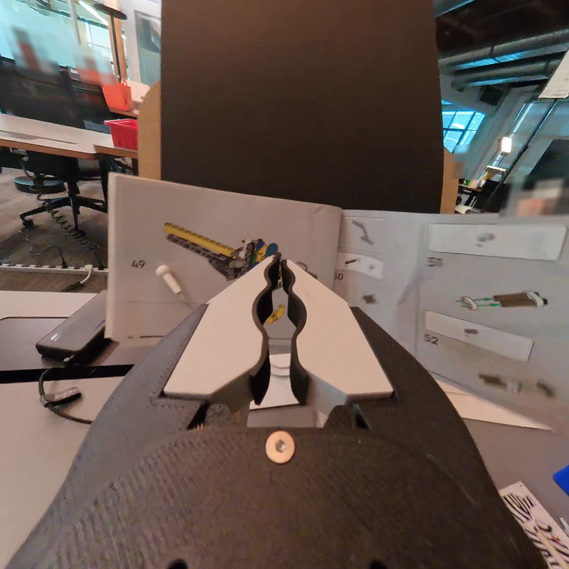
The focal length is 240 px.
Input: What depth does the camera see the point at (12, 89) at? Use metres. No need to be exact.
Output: 1.62 metres
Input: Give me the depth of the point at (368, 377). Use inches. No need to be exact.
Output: 3 inches
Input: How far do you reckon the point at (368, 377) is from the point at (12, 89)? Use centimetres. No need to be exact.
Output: 278 centimetres
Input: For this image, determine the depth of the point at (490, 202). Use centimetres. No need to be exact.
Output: 225 centimetres
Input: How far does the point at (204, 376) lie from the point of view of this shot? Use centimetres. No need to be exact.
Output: 7 centimetres
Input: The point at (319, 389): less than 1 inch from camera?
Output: no
